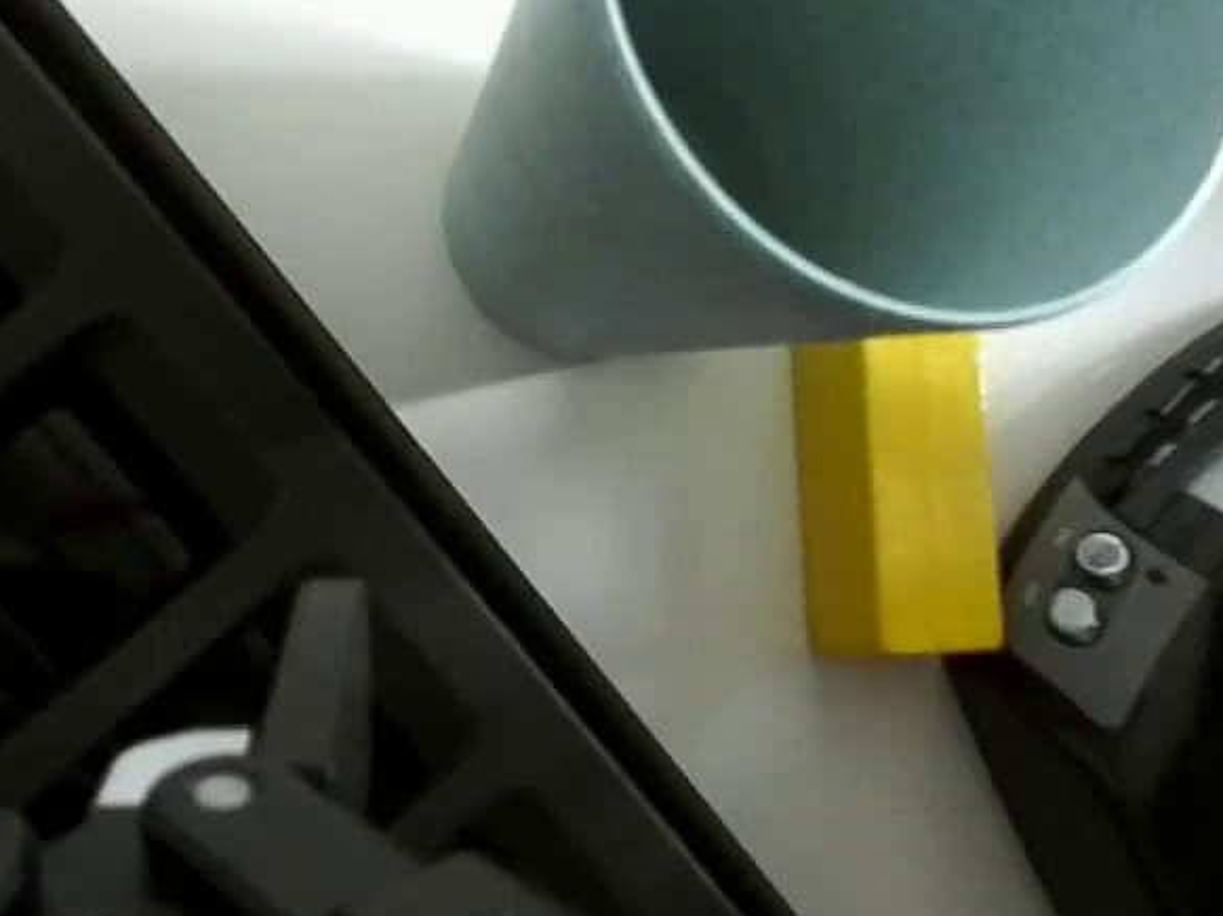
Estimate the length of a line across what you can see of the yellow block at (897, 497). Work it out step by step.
Actual size ≈ 3.7 cm
Endpoints: (796, 503), (992, 492)
Size in the image = √((992 - 796)² + (503 - 492)²) = 196 px
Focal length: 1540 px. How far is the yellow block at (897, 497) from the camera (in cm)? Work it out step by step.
Depth = focal length · actual size / size in the image = 1540 · 3.7 / 196 = 29.1 cm
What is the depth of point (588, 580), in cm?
30.1
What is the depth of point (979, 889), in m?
0.319
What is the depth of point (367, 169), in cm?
29.4
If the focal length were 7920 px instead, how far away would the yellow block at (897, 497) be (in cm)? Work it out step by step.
Depth = focal length · actual size / size in the image = 7920 · 3.7 / 196 = 149.5 cm
